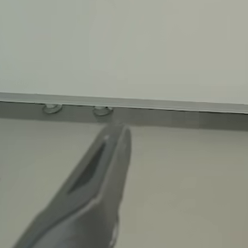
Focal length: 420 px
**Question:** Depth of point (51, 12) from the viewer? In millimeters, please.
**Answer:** Looks like 653 millimeters.

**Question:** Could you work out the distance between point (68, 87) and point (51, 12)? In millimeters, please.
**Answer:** roughly 140 millimeters

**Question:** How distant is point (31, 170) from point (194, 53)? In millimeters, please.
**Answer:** Looks like 340 millimeters.

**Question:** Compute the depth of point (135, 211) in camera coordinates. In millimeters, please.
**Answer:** Approximately 651 millimeters.

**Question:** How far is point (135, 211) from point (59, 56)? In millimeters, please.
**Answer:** approx 277 millimeters

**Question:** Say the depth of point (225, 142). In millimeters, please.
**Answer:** It's about 729 millimeters away.

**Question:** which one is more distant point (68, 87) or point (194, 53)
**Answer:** I think point (68, 87).

